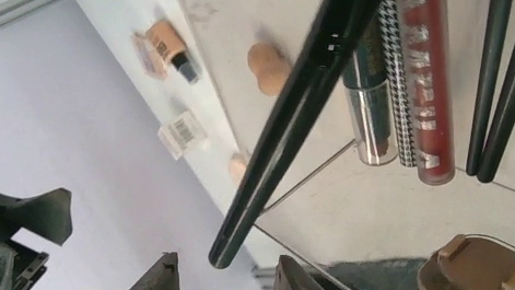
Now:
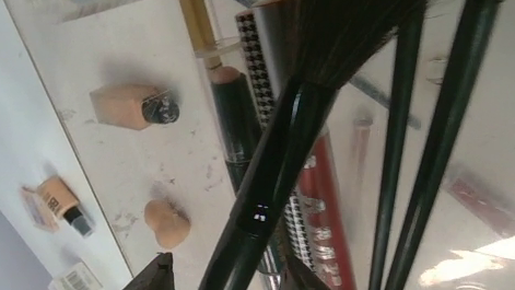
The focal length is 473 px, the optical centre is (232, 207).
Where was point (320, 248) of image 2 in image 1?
[415, 54]
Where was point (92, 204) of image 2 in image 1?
[198, 48]
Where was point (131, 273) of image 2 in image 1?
[234, 122]
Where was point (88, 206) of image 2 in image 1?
[194, 51]
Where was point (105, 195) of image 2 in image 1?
[210, 39]
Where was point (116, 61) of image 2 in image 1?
out of view
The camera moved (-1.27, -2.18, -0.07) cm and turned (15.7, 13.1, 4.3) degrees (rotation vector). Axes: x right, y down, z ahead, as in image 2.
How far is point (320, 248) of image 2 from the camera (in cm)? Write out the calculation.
In image 1: (415, 54)
Lens distortion: small
With the camera's turn undone = (415, 54) rotated by (-15.7, -13.1, -4.3) degrees = (287, 186)
Shift in y = 186 − 248 = -62 px
Pixels from centre = 186 − 207 = -21 px
Depth = (focal length × move down − pixels from centre × move ahead) / shift = (473 × (-2.18) − (-21) × (-0.07)) / (-62) = (-1031.14 − 1.47) / (-62) = -1032.61 / (-62) = 16.7 cm
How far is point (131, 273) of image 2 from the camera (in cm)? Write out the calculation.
In image 1: (234, 122)
Lens distortion: small
With the camera's turn undone = (234, 122) rotated by (-15.7, -13.1, -4.3) degrees = (122, 257)
Shift in y = 257 − 273 = -16 px
Pixels from centre = 257 − 207 = 50 px
Depth = (focal length × move down − pixels from centre × move ahead) / shift = (473 × (-2.18) − 50 × (-0.07)) / (-16) = (-1031.14 − (-3.5)) / (-16) = -1027.64 / (-16) = 64.2 cm
